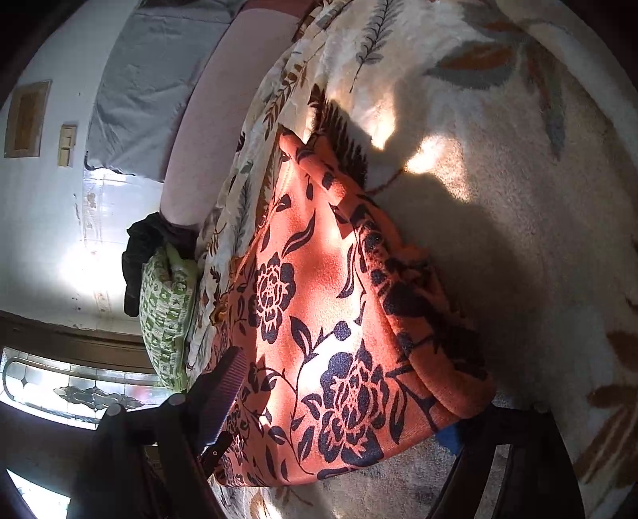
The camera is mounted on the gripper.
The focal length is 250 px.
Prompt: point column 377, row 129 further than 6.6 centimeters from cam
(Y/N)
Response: Y.

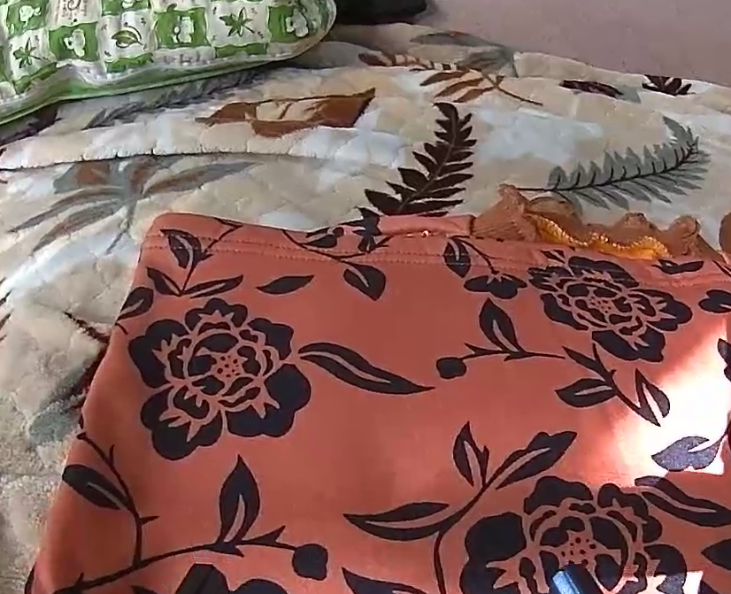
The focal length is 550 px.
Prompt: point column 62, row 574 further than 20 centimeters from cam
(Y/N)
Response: N.

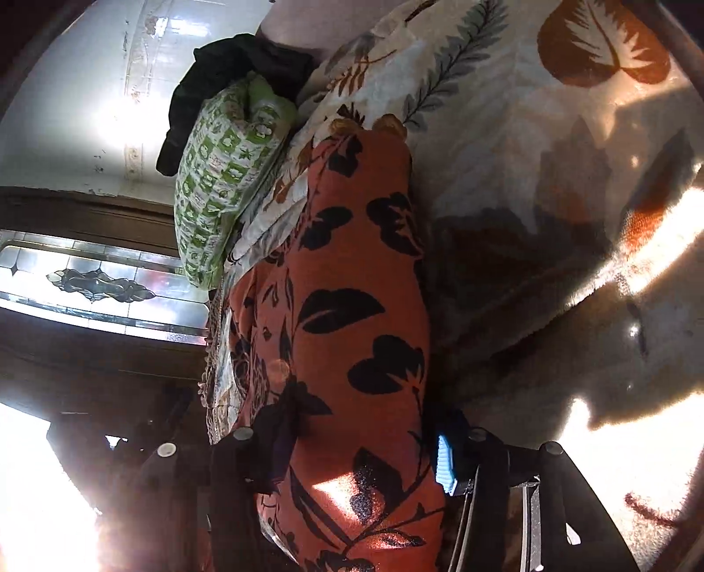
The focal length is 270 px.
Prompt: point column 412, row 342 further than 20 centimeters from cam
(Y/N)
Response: N.

